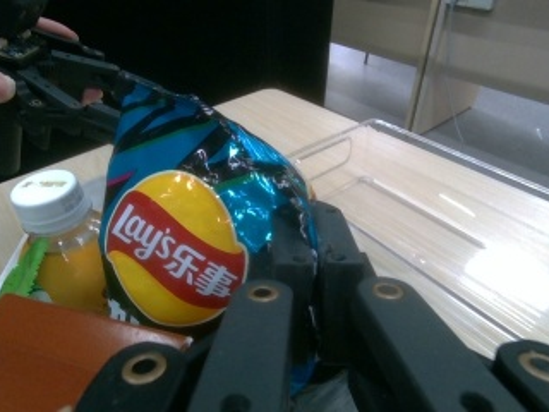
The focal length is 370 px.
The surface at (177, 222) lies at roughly 0.104 m from the camera.
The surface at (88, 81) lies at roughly 0.287 m from the camera.
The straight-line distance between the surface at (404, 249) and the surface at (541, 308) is 0.118 m.
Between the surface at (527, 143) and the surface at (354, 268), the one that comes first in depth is the surface at (354, 268).
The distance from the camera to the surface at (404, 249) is 0.366 m.
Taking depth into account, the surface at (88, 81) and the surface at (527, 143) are 1.962 m apart.
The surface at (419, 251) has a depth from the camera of 0.364 m.
